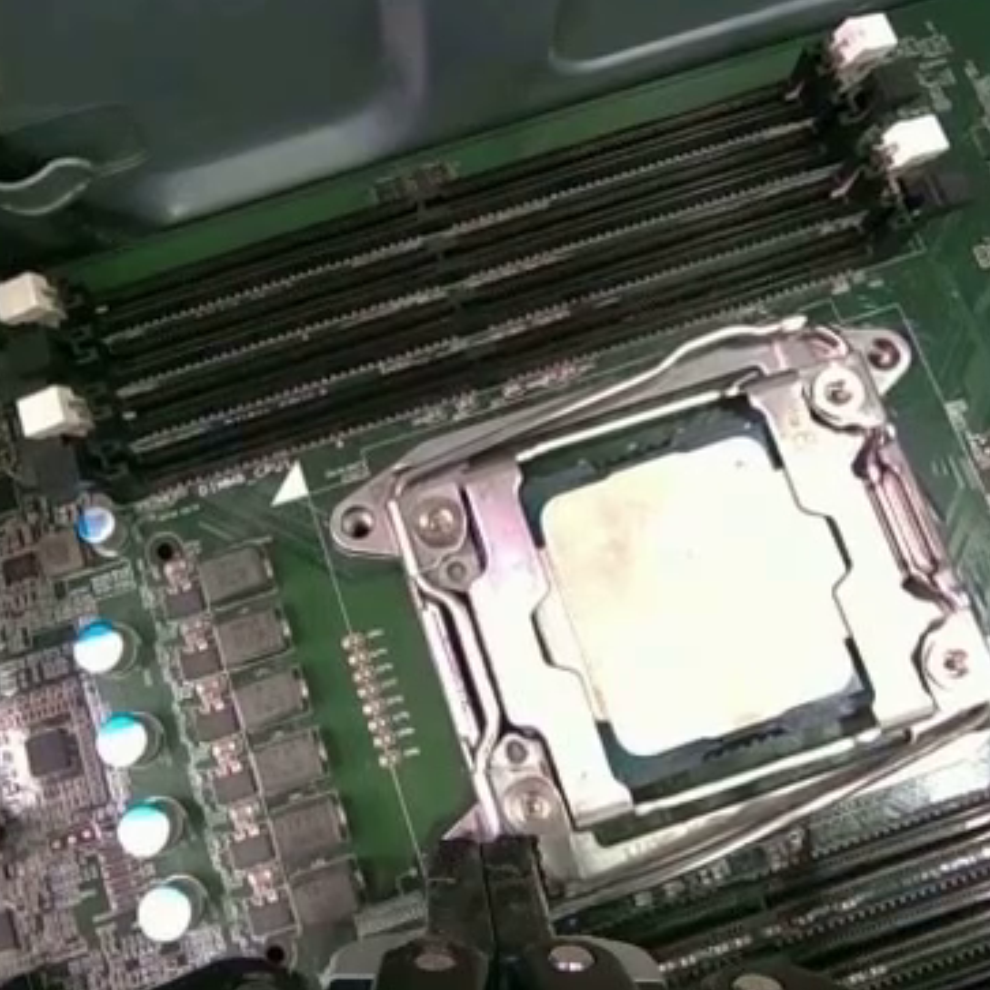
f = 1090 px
Bucketing x into two bins where bin 0 is the left half, which does the cpu fall in, column 0 or column 1?
A) column 1 B) column 0
A) column 1
If the cpu gets towed away from the middle of the image, which side goes last, left or right?
A) left B) right
A) left
